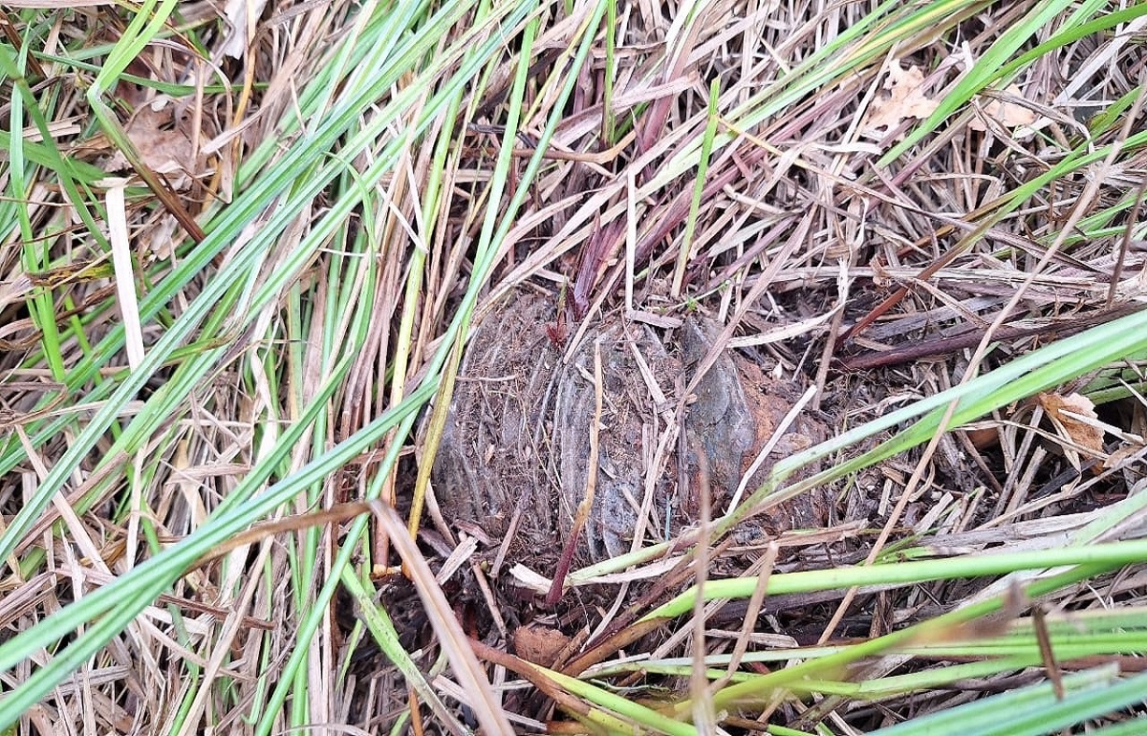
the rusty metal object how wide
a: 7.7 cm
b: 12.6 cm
a
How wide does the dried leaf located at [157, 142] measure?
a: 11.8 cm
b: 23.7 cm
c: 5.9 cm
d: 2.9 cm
d
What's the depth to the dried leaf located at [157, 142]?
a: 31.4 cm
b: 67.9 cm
a
